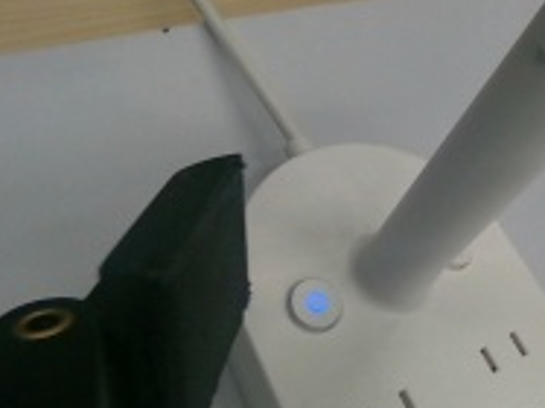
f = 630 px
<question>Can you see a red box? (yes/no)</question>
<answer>No</answer>
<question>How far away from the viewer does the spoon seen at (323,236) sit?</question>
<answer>The camera can't see the spoon from here.</answer>
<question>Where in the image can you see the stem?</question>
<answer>(526,88)</answer>
